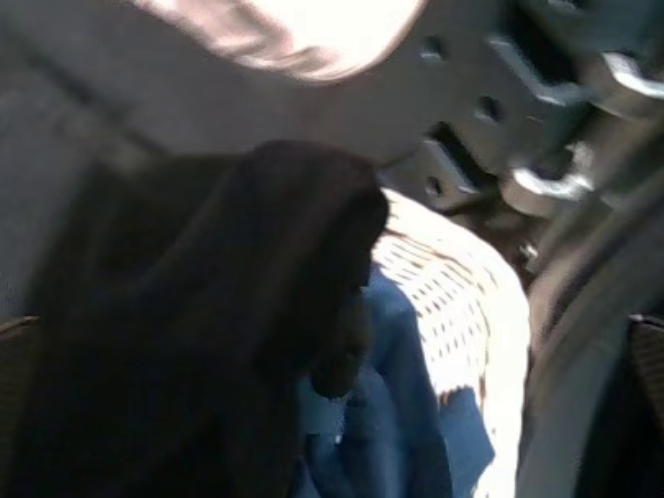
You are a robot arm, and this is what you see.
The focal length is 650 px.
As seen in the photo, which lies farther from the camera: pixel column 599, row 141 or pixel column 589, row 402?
Looks like pixel column 589, row 402.

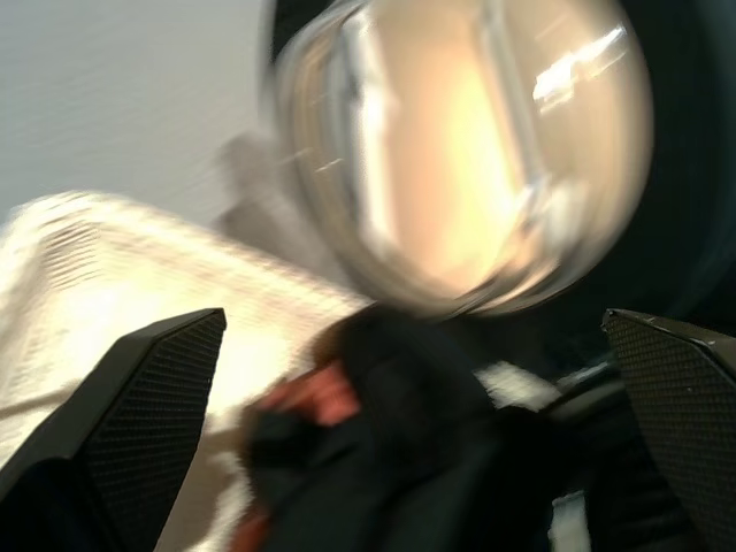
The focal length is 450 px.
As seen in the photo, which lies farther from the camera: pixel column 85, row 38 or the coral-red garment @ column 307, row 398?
Looks like pixel column 85, row 38.

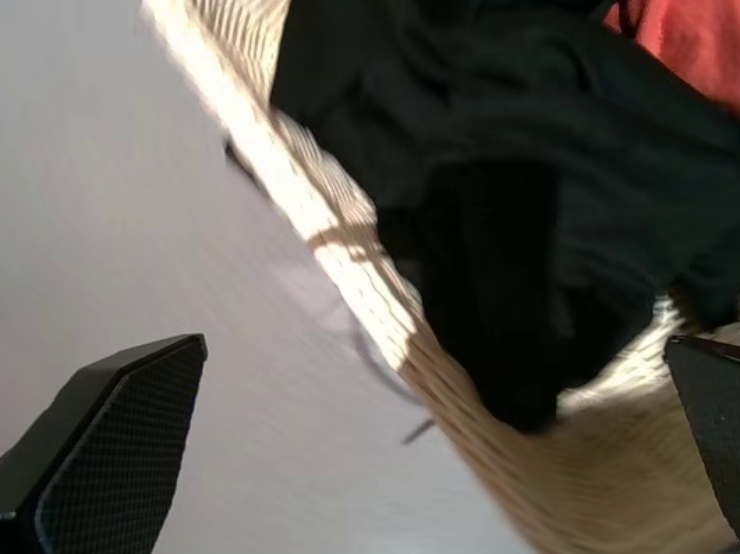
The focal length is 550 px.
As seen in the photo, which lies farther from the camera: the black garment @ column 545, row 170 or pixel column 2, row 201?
Looks like pixel column 2, row 201.

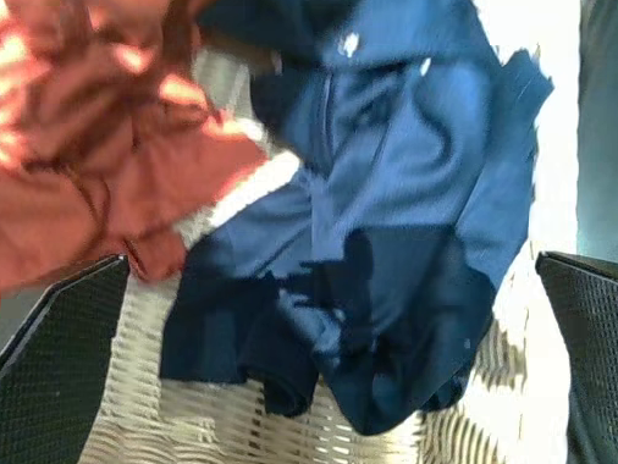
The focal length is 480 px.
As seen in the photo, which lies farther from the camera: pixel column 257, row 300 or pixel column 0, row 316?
Looks like pixel column 257, row 300.

